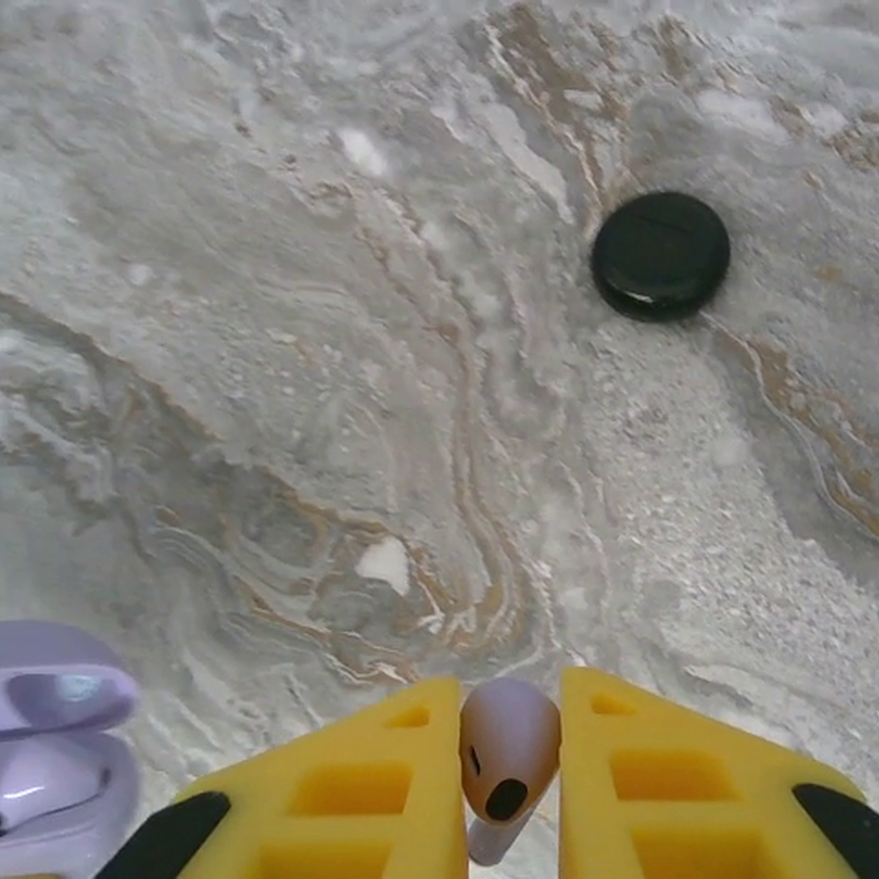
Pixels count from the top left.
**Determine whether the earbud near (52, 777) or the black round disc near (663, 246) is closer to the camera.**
earbud

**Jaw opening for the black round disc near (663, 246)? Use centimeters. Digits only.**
4.7

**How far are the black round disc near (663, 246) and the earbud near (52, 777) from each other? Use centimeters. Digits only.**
22.4

